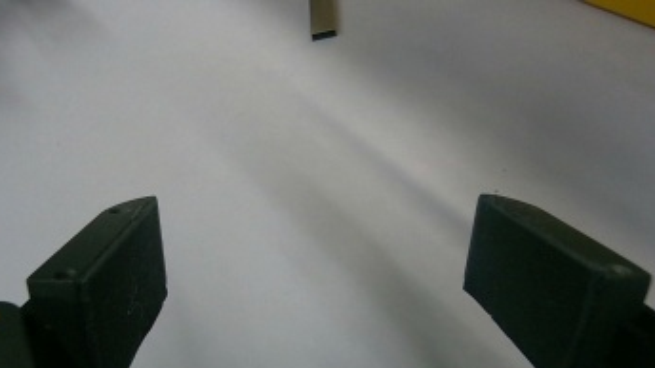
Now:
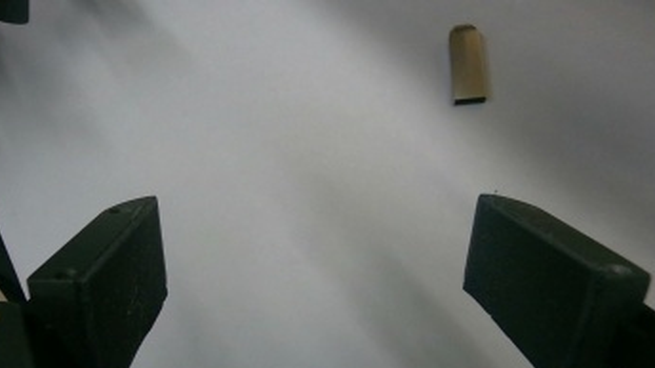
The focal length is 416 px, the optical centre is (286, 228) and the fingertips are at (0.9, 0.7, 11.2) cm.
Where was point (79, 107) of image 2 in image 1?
[9, 80]
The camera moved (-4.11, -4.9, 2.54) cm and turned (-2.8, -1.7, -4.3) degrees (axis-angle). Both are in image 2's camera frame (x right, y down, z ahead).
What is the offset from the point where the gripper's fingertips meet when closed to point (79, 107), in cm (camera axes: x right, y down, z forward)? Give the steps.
In image 1: (9, 80)
Lens distortion: small
Without the rotation = (9, 80) rotated by (2.8, 1.7, 4.3) degrees = (34, 40)
Disparity in y = 40 − 107 = -67 px
Pixels from centre = 40 − 228 = -188 px
Depth = (focal length × move down − pixels from centre × move ahead) ÷ disparity = (416 × (-4.9) − (-188) × 2.54) ÷ (-67) = (-2038.4 − (-477.52)) ÷ (-67) = -1560.88 ÷ (-67) = 23.3 cm
Right of the camera ≈ -11.8 cm
Down from the camera ≈ -6.8 cm
Offset = (right, down, depth) − fingertips = (-11.8, -6.8, 23.3) − (0.9, 0.7, 11.2) = (-12.7, -7.5, 12.1) cm
Would the fingertips close on that exact spot? no
